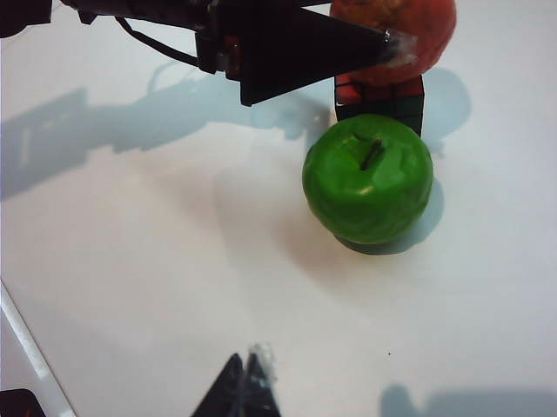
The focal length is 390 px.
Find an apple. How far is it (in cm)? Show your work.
Pixel: (368, 169)
Edges: (323, 224), (414, 132)
Size in pixels = sqrt((414 - 323)**2 + (224 - 132)**2) = 129 px
True size ~ 7.6 cm
Depth = focal length * true size / size in pixels = 390 * 7.6 / 129 = 23.0 cm
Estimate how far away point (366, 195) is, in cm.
21.9
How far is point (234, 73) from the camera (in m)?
0.204
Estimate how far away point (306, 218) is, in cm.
29.7
